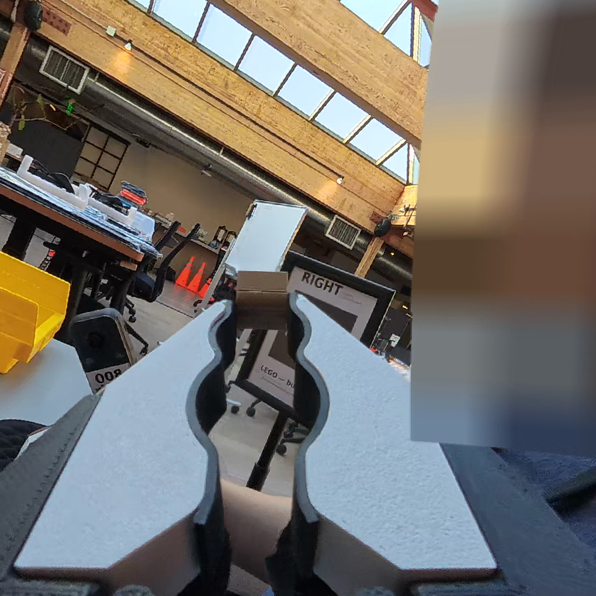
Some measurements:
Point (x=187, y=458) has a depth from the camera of 0.08 meters.
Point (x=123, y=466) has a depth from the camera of 0.07 meters.
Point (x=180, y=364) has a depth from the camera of 0.10 meters.
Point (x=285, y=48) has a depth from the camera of 4.53 meters.
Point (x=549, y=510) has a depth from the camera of 0.07 meters.
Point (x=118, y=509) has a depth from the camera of 0.07 meters.
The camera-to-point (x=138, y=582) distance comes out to 0.06 meters.
